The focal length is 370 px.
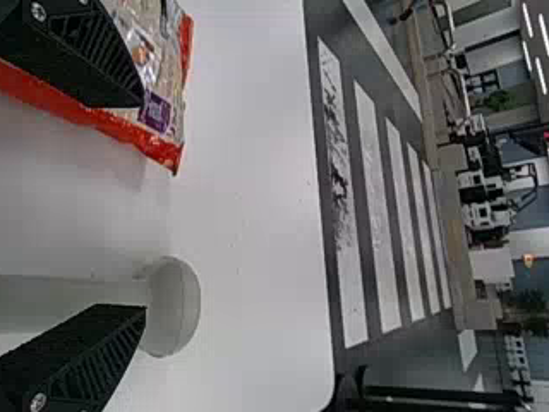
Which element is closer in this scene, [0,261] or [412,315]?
[0,261]

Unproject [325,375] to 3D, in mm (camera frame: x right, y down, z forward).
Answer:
(72, 239, 525)

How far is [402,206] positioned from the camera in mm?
4081

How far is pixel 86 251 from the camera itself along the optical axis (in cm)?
27.1

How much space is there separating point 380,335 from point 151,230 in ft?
9.483

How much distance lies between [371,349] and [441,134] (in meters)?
4.909

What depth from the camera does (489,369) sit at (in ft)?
27.868

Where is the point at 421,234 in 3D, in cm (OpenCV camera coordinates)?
(186.6, 36.1, 470.0)

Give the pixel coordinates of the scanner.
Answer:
[174,304]

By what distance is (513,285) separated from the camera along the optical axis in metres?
12.875

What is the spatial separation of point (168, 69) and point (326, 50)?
9.426 feet

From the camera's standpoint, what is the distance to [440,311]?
15.934 feet

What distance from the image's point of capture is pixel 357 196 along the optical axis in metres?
2.950

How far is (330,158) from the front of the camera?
2627 millimetres

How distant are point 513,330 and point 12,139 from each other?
51.098ft

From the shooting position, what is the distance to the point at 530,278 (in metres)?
12.599

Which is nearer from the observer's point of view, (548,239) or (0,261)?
(0,261)

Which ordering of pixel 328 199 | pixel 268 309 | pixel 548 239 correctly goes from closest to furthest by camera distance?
pixel 268 309, pixel 328 199, pixel 548 239
